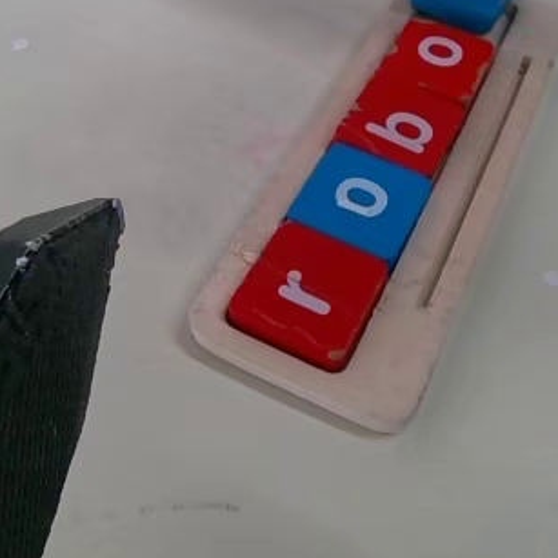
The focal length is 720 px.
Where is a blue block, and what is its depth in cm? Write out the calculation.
Pixel: (364, 200)
Opposite edges: (311, 176), (415, 224)
Size in pixels = √((415 - 311)² + (224 - 176)²) = 115 px
True size ≈ 3.2 cm
Depth = focal length × true size / size in pixels = 720 × 3.2 / 115 = 20.0 cm
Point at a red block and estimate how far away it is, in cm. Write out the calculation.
Pixel: (308, 297)
Opposite edges: (253, 267), (366, 321)
Size in pixels = √((366 - 253)² + (321 - 267)²) = 125 px
True size ≈ 3.1 cm
Depth = focal length × true size / size in pixels = 720 × 3.1 / 125 = 17.9 cm
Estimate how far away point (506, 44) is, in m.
0.249
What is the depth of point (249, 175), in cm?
20.8
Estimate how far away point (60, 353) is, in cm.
8.0
